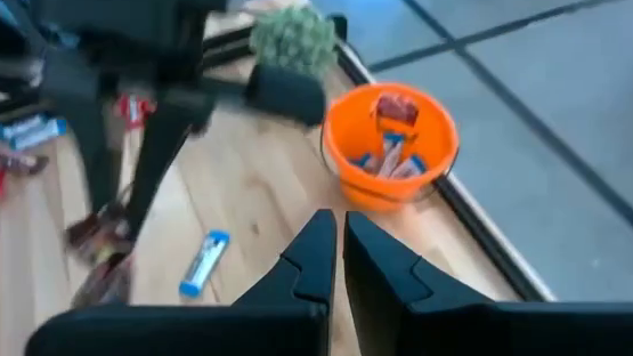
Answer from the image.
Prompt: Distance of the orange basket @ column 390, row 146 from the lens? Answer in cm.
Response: 56.4

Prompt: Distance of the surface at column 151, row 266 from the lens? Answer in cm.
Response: 51.5

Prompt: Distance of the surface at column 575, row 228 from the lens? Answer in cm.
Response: 146.0

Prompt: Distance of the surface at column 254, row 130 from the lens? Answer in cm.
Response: 64.7

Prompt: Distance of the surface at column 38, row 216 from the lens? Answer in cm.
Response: 55.7

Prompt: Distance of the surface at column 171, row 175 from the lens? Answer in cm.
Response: 59.7

